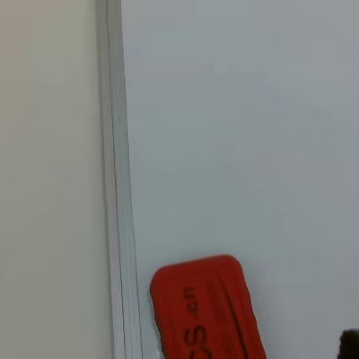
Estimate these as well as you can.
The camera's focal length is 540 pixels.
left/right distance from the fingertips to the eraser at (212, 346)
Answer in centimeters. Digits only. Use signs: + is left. -3.5
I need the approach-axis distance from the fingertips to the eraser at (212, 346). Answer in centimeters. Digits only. 15.3
